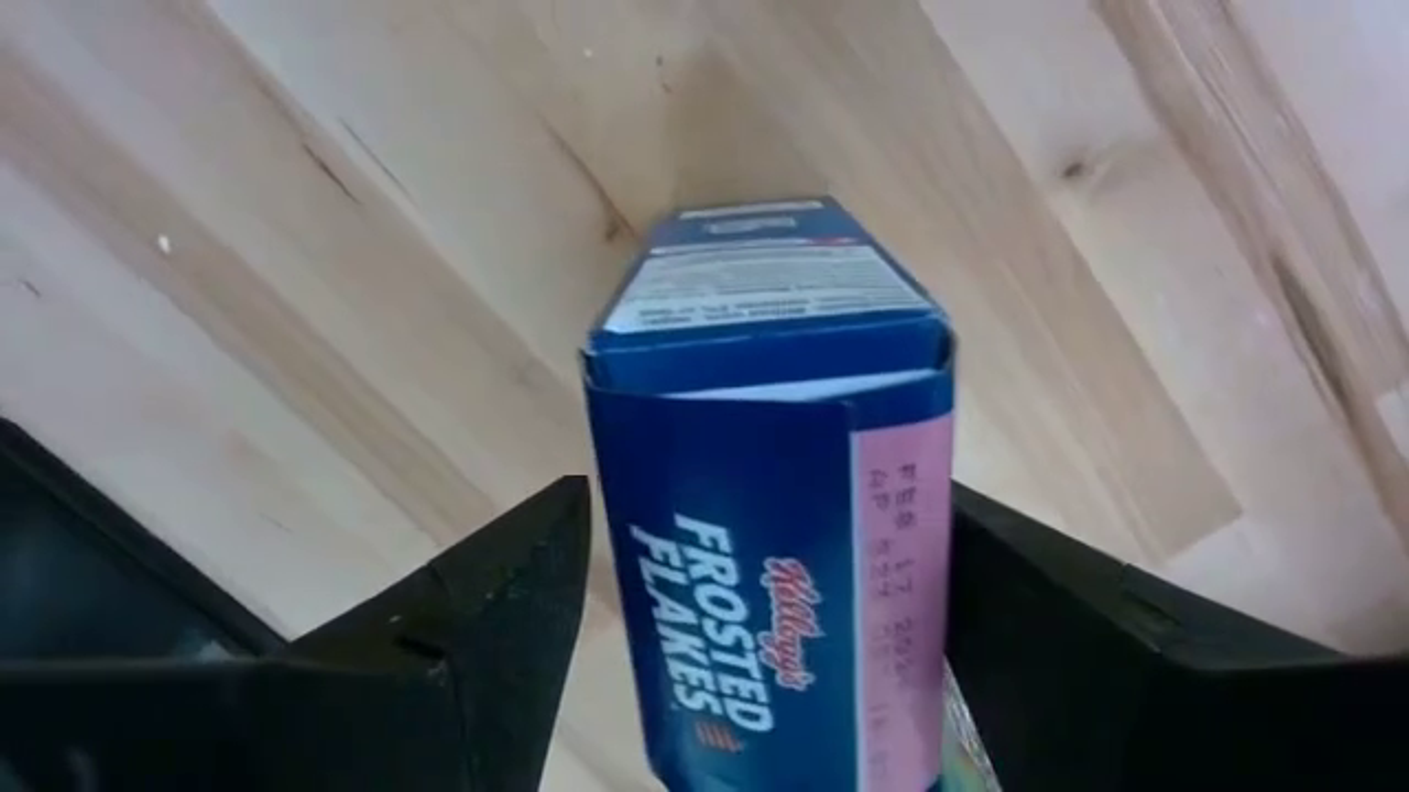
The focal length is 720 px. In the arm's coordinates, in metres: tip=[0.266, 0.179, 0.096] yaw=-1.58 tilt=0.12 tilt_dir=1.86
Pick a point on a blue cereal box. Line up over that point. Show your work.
Blue cereal box: at (771, 350)
Spot straight below the gripper: (769, 514)
Offset right in the image ≈ 0.000 m
Offset up in the image ≈ 0.034 m
Image right, in the arm's axes = (cos(yaw), sin(yaw)) = (cos(-1.58), sin(-1.58)) = (-0.009, -1.000)
Image up, in the arm's axes = (-sin(yaw), cos(yaw)) = (1.000, -0.009)
Move = offset right × image right + offset up × image up = 0.000 × (-0.009, -1.000) + 0.034 × (1.000, -0.009) = (0.034, 0.000) m
New position = tip + move = (0.266, 0.179) + (0.034, 0.000) = (0.300, 0.179) m
Distance to move = √(0.034² + 0.000²) = 0.034 m
Lined up before the move (within 0.02 m)? 0.034 ≥ 0.02, so no
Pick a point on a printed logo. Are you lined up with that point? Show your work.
Printed logo: at (784, 579)
Spot straight below the gripper: (769, 514)
Offset right in the image ≈ 0.002 m
Offset up in the image ≈ 0.007 m, after correcting for the viewing angle (in raw pixels, the point is below the landing spot)
Image right, in the arm's axes = (cos(yaw), sin(yaw)) = (cos(-1.58), sin(-1.58)) = (-0.009, -1.000)
Image up, in the arm's axes = (-sin(yaw), cos(yaw)) = (1.000, -0.009)
Move = offset right × image right + offset up × image up = 0.002 × (-0.009, -1.000) + 0.007 × (1.000, -0.009) = (0.007, -0.002) m
New position = tip + move = (0.266, 0.179) + (0.007, -0.002) = (0.273, 0.177) m
Distance to move = √(0.007² + (-0.002)²) = 0.007 m
Lined up (within 0.02 m)? 0.007 < 0.02, so yes
